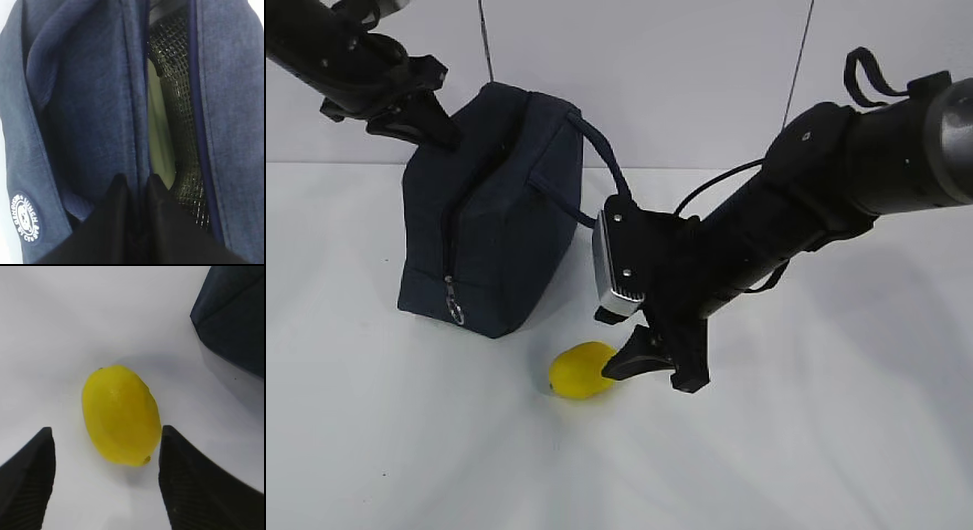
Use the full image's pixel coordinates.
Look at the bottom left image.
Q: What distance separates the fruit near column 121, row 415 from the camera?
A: Around 6.6 in.
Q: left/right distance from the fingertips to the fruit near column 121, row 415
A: 0.4 in right.
